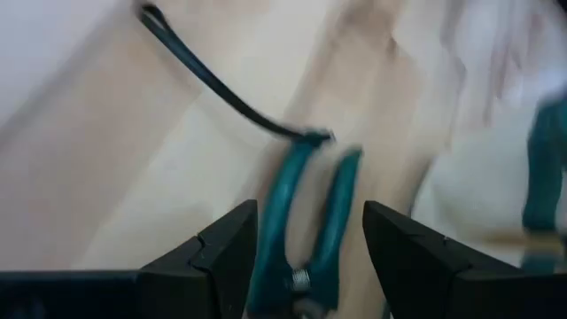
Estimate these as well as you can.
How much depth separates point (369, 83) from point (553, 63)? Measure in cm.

14.5 cm

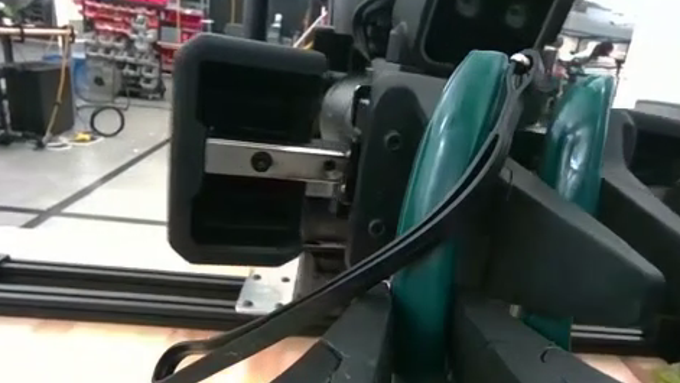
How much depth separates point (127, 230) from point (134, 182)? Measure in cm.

64.8 cm

